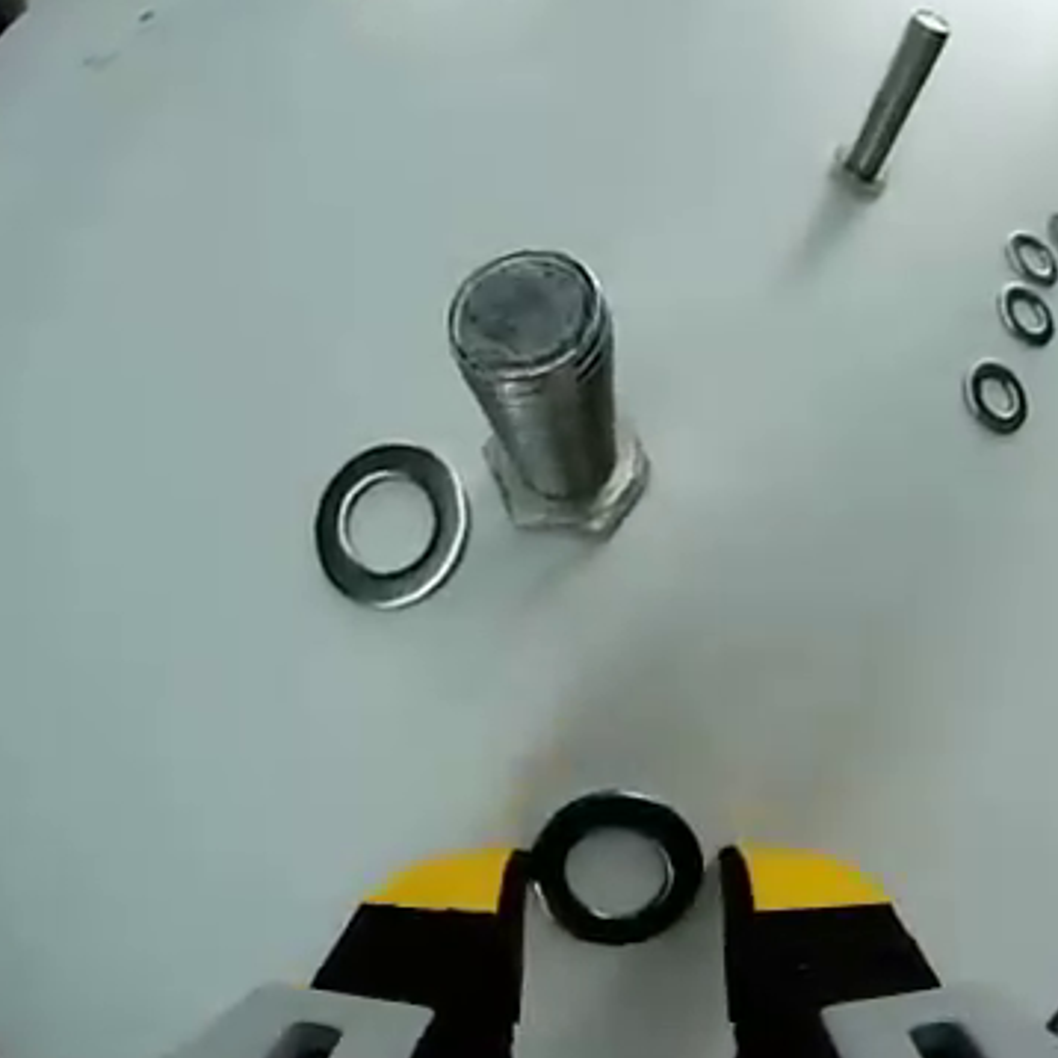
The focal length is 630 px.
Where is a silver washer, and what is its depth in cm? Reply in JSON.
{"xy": [388, 524], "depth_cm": 13.3}
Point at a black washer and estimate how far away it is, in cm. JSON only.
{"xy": [619, 870], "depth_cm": 12.4}
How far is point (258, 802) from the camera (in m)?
0.12
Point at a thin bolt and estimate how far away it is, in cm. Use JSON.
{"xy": [888, 104], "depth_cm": 11.1}
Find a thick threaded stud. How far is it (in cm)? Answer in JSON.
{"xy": [533, 385], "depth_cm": 6.9}
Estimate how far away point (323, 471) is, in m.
0.13
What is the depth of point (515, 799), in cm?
12.6
